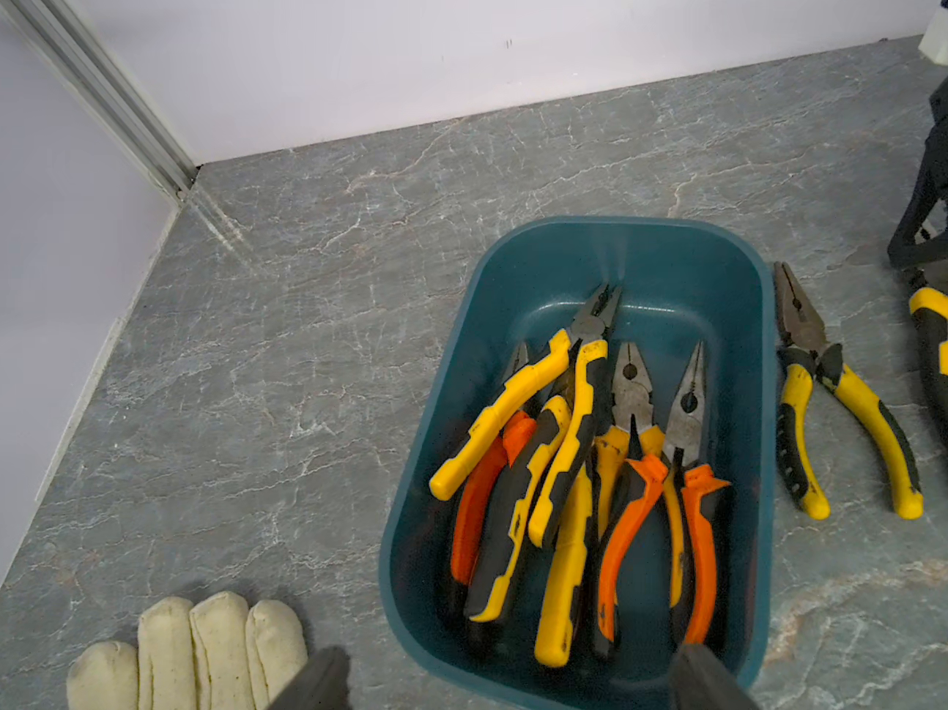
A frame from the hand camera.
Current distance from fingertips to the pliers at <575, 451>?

16.4 centimetres

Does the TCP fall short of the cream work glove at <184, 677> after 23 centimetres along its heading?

no

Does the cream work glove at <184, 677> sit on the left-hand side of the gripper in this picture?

yes

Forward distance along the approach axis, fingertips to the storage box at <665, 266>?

24.9 centimetres

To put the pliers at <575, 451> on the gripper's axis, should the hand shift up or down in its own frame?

down

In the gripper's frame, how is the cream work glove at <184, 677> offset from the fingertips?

left 17.4 centimetres / down 16.6 centimetres / forward 11.5 centimetres

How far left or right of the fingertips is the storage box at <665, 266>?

right 10.5 centimetres

